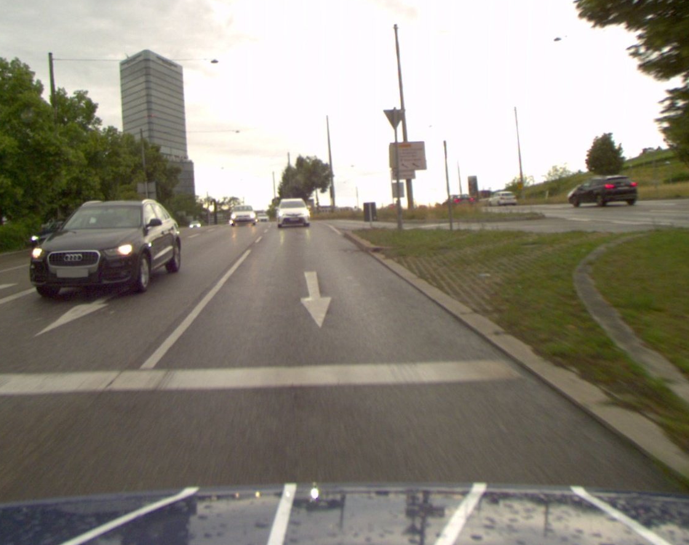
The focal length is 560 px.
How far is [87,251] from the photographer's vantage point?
853 centimetres

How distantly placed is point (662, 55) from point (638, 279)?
3800 millimetres

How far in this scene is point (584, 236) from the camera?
1443cm

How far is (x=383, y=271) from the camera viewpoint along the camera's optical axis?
11.5 meters

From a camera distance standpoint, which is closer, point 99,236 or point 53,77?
point 99,236

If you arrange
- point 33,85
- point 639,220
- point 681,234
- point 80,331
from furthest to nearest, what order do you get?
1. point 33,85
2. point 639,220
3. point 681,234
4. point 80,331

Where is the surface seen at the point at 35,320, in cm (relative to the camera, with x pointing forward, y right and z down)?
(798, -459, 69)

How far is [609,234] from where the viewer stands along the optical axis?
14388 millimetres

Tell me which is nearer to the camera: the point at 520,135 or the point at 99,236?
the point at 99,236

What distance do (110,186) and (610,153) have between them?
52.5 m

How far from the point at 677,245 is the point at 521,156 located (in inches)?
2300

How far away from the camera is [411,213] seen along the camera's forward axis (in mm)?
28851

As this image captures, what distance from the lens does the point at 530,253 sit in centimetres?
1224

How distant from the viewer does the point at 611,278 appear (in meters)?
8.64

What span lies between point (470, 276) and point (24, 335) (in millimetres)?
7147

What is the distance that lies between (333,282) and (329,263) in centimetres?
277

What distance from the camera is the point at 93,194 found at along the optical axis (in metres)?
31.7

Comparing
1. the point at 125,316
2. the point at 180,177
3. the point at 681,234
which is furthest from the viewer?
the point at 180,177

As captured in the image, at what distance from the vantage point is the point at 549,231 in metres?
16.3

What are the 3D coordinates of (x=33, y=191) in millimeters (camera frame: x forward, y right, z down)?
(23908, -14211, -3696)

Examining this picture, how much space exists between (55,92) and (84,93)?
10.2ft

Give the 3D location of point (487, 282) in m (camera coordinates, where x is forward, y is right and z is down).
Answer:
(9.55, 2.28, 0.10)

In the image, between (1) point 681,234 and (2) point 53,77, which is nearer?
(1) point 681,234
